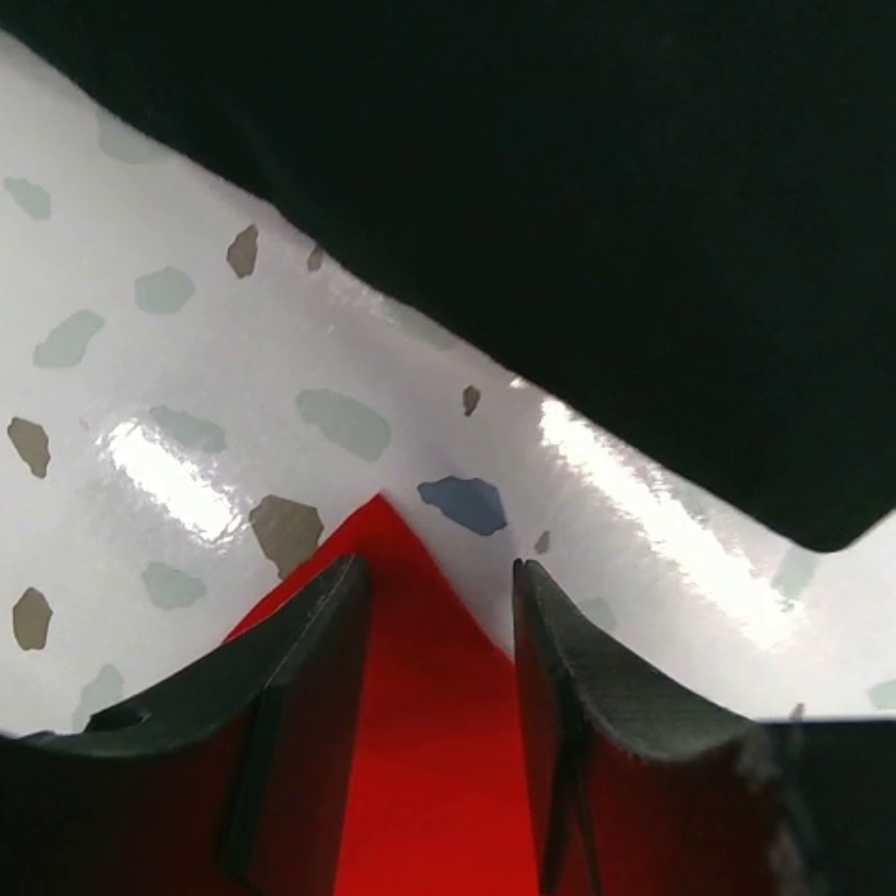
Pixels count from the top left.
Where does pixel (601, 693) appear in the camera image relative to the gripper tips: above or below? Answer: Below.
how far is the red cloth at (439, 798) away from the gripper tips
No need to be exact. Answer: 6cm.
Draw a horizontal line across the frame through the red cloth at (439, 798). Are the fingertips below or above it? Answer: Above.
